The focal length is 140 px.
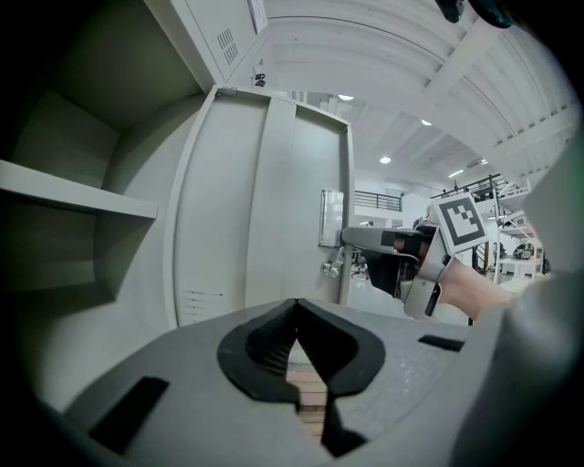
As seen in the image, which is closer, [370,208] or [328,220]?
[328,220]

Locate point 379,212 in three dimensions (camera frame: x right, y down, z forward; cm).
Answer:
(390.4, -95.1, 561.7)

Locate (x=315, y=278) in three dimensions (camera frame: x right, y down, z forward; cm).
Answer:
(3.5, 7.1, 20.6)

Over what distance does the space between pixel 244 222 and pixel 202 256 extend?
2.77 inches

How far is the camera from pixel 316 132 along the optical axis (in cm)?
21.4

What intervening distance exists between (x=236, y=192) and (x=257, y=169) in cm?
4.2

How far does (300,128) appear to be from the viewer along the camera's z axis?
20.5 centimetres

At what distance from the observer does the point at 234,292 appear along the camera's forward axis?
16.5 centimetres

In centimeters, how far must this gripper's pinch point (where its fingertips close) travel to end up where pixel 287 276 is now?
8.7

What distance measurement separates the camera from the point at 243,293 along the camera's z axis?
0.550ft

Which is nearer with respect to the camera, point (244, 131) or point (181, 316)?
point (181, 316)

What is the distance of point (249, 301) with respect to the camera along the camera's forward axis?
16.4 cm

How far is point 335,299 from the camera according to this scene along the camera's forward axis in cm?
21.4

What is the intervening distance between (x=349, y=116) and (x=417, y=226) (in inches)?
205.39

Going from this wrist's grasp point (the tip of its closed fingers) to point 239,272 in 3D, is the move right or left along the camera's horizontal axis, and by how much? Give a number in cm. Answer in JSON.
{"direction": "left", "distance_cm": 7.7}

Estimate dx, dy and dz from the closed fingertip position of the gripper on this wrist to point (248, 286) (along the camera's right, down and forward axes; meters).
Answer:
(-0.064, 0.016, 0.055)

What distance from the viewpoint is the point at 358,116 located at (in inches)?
129.96

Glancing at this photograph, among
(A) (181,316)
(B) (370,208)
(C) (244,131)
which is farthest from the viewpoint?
(B) (370,208)

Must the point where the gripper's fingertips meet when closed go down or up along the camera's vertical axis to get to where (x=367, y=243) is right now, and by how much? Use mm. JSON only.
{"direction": "up", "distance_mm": 39}

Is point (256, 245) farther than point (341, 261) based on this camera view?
No

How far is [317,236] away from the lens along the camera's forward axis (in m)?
0.21

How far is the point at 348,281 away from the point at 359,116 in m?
5.23

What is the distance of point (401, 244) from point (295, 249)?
143 mm

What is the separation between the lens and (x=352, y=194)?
21.9 cm

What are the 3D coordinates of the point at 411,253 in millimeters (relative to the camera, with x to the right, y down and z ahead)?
(151, 26, 142)

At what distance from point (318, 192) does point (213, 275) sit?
0.19m

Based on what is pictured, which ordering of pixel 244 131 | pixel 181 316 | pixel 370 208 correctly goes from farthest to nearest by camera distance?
pixel 370 208 → pixel 244 131 → pixel 181 316
